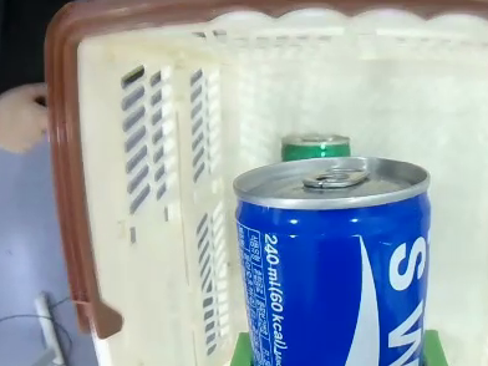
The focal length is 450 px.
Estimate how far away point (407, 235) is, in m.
0.098
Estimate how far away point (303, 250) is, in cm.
9.6
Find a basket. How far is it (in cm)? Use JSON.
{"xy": [60, 172], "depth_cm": 17.6}
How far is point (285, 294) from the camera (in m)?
0.101
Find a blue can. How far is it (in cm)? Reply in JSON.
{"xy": [331, 321], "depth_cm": 10.0}
